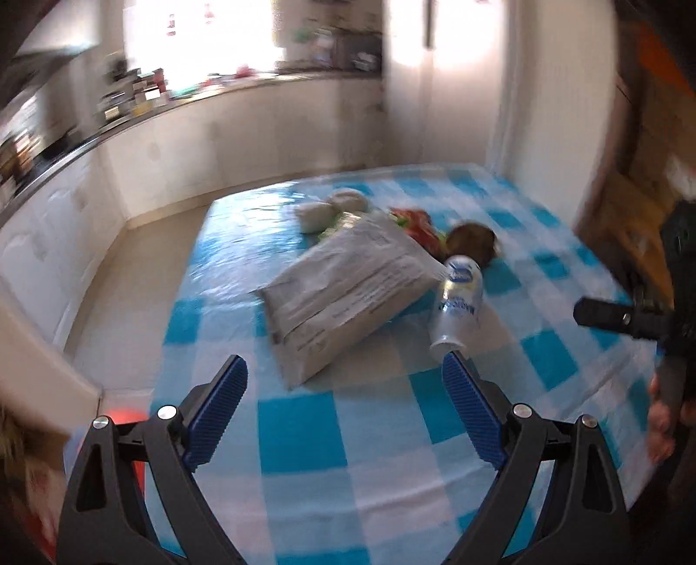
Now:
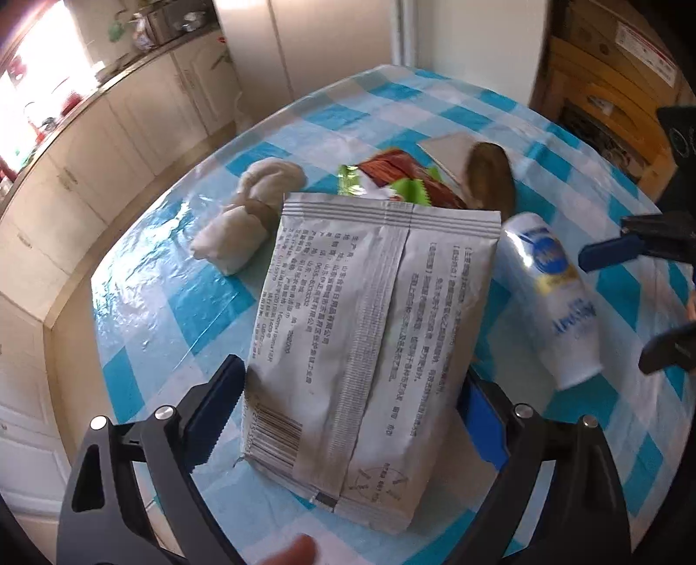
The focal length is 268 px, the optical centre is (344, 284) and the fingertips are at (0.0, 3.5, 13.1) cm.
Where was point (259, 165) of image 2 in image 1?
[349, 191]
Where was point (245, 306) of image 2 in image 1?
[303, 247]
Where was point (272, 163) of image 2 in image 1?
[354, 192]
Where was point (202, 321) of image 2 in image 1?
[274, 244]
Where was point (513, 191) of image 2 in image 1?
[485, 260]
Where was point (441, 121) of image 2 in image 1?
[482, 214]
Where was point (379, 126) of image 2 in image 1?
[436, 202]
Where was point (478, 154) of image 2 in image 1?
[466, 229]
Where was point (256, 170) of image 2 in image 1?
[344, 191]
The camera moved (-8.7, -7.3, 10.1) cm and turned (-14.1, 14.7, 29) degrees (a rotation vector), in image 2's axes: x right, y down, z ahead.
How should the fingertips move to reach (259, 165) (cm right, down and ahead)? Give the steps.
Same point in image 1: (349, 191)
Lens distortion: too large to triangulate
Depth ~ 17.3 cm
Right of the camera ~ -6.2 cm
Down from the camera ~ -8.6 cm
From the fingertips = (right, down, depth) - fingertips = (-6.2, -8.6, 17.3) - (0.0, 3.5, 13.1) = (-6.2, -12.1, 4.2) cm
Between the fingers? no
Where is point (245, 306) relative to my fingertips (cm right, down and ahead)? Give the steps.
Same point in image 1: (303, 247)
Lens distortion: small
With the camera's turn undone = (303, 247) rotated by (14.1, -14.7, -29) degrees = (193, 220)
Shift in y = 220 - 306 = -86 px
Pixels from centre = 220 - 284 = -64 px
Depth = (focal length * move down - pixels from centre * move ahead) / shift = (268 * (-7.3) - (-64) * 10.1) / (-86) = (-1956.4 - (-646.4)) / (-86) = -1310 / (-86) = 15.2 cm
Right of the camera ~ -5.9 cm
Down from the camera ~ 1.3 cm
From the fingertips = (right, down, depth) - fingertips = (-5.9, 1.3, 15.2) - (0.0, 3.5, 13.1) = (-5.9, -2.2, 2.1) cm
Between the fingers? no
